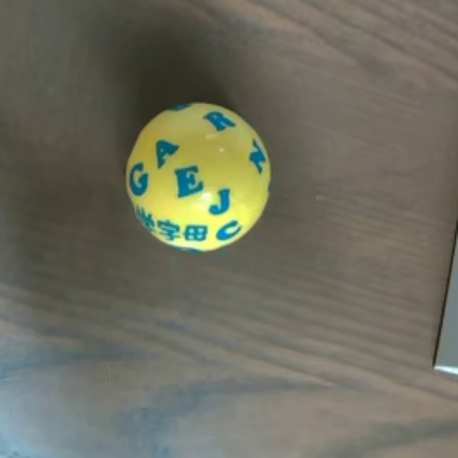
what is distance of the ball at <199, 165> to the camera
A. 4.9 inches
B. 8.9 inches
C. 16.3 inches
B. 8.9 inches
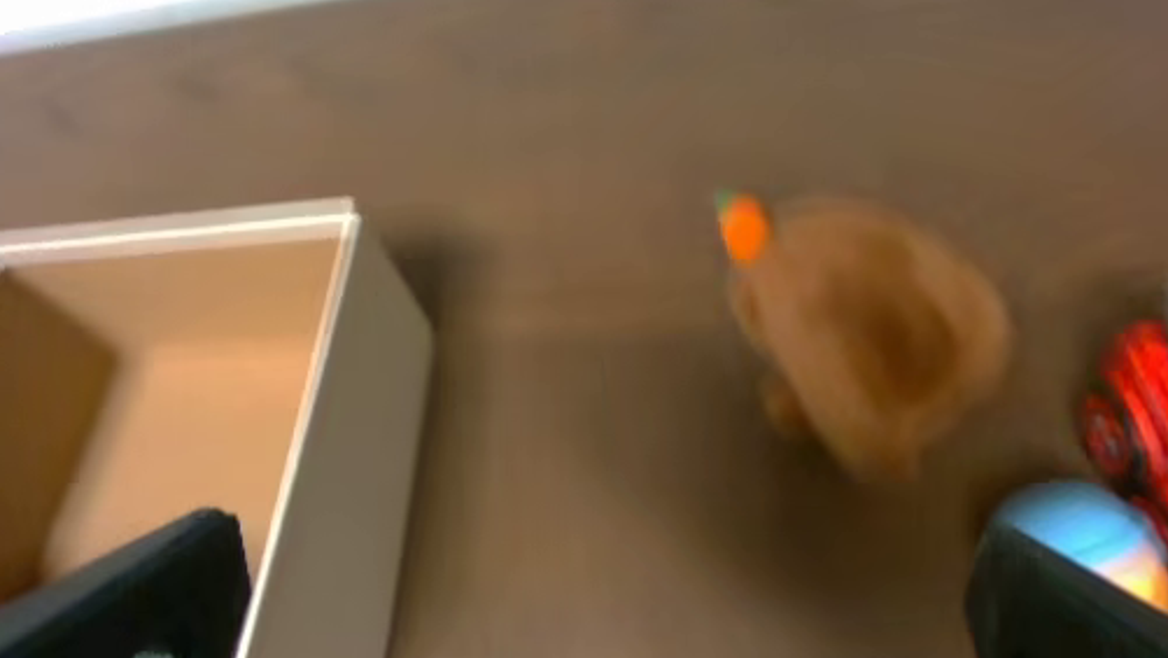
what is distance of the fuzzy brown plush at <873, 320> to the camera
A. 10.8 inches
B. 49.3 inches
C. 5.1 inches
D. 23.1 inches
A. 10.8 inches
